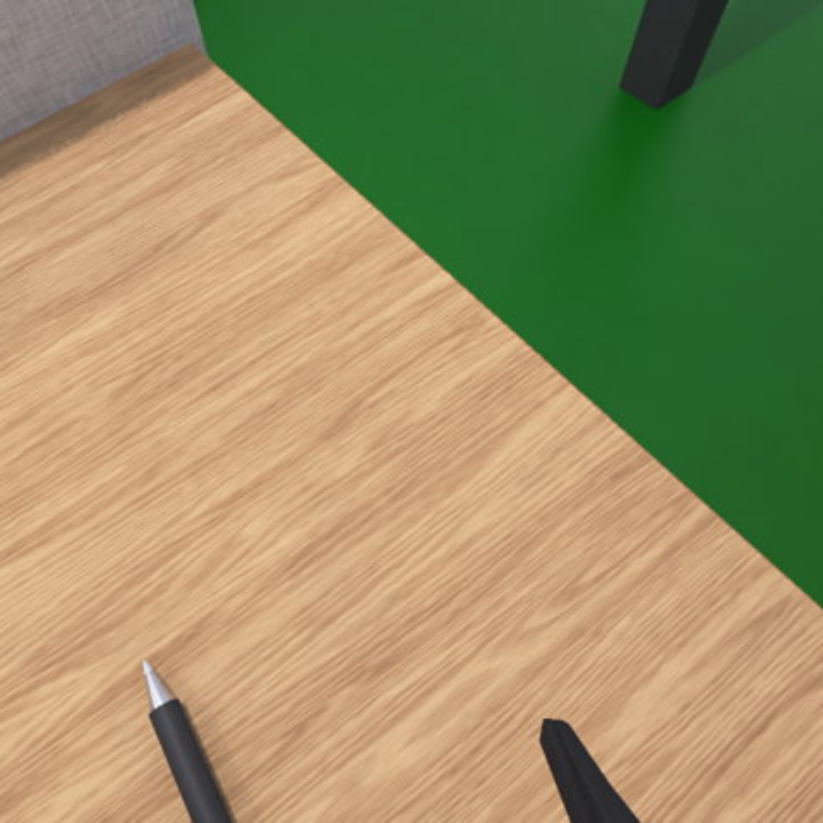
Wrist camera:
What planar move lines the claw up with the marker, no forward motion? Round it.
left: 2 in, then down: 7 in
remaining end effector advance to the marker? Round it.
6 in
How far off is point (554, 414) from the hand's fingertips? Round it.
12 in
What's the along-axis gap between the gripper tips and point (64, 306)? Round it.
14 in
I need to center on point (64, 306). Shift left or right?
left
